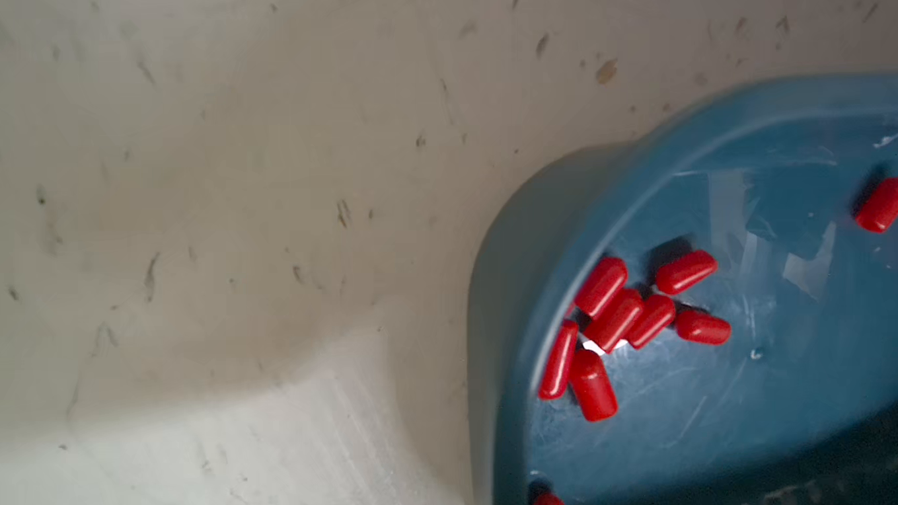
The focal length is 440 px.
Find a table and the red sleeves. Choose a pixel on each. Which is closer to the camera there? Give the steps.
Table: at (119, 234), depth ≈ 10.0 cm
Red sleeves: at (622, 319), depth ≈ 13.3 cm
Depths: 10.0 < 13.3
Closer to the camera: table
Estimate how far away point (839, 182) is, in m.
0.148
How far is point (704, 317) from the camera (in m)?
0.144
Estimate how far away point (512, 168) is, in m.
0.120
